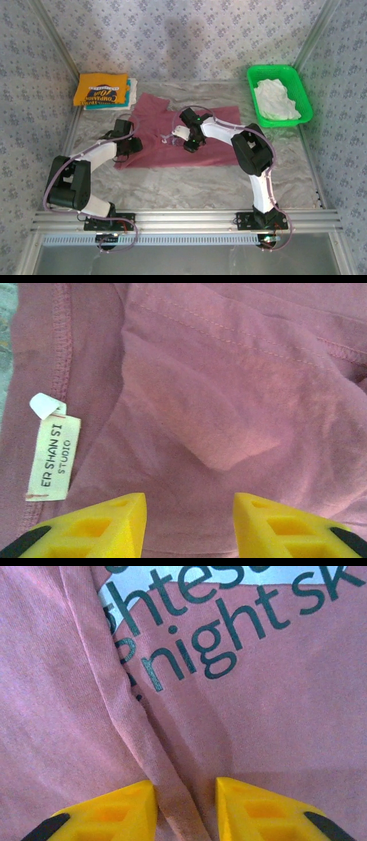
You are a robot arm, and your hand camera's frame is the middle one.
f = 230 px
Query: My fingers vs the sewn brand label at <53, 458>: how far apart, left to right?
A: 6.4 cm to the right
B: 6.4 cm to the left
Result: B
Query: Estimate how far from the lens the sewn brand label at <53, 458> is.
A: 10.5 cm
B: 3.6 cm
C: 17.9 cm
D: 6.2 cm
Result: A
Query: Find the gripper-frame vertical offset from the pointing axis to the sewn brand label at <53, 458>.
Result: 1.1 cm up
